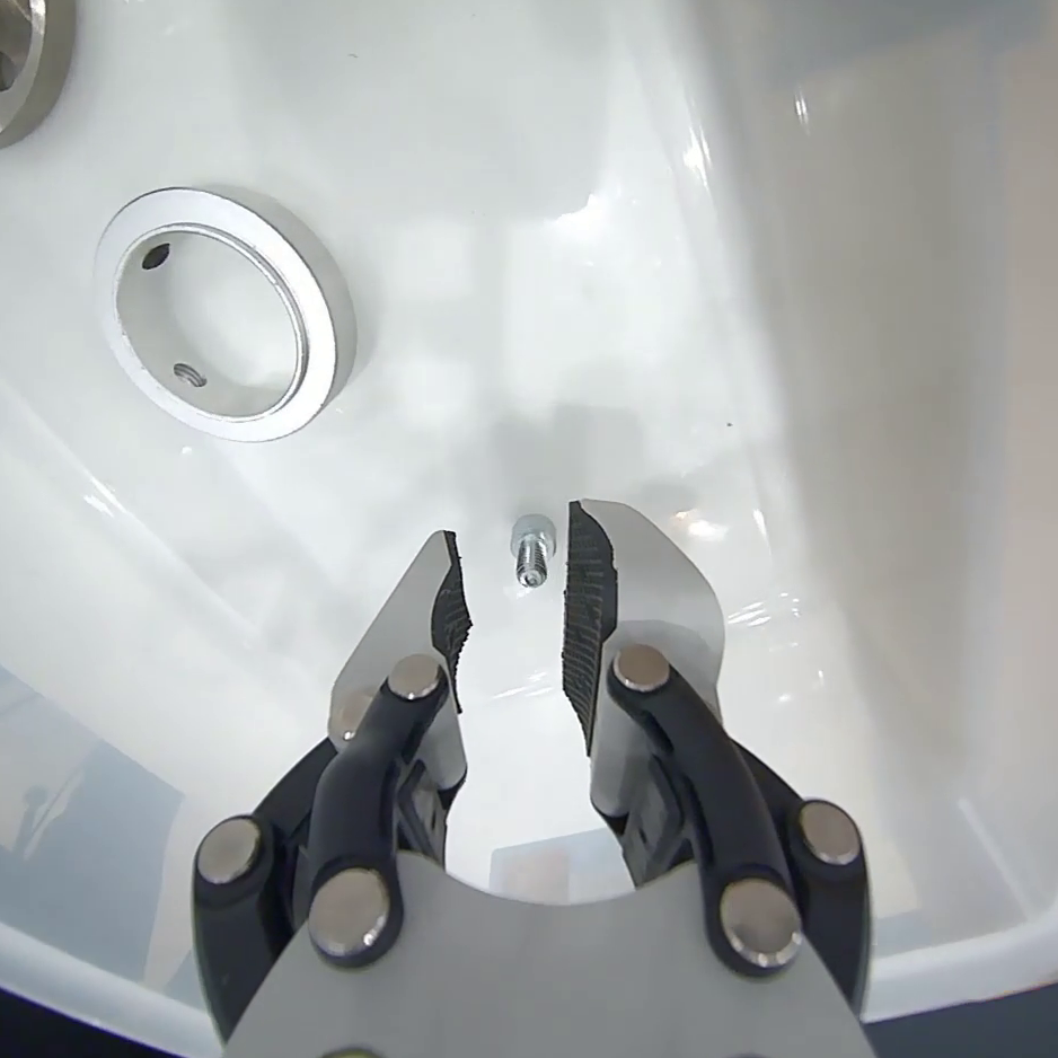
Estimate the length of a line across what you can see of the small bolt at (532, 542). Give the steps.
Physical size ≈ 2.0 cm
Edge pixels: (532, 514), (532, 588)
Size in pixels = 588 − 514 = 74 px
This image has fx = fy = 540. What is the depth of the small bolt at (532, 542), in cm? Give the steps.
Depth = focal length × physical size ÷ size in pixels = 540 × 2.0 ÷ 74 = 14.6 cm
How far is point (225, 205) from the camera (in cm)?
9.7
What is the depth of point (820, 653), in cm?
16.5
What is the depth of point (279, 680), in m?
0.190
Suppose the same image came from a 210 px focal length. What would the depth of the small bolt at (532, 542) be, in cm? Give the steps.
Depth = focal length × physical size ÷ size in pixels = 210 × 2.0 ÷ 74 = 5.7 cm
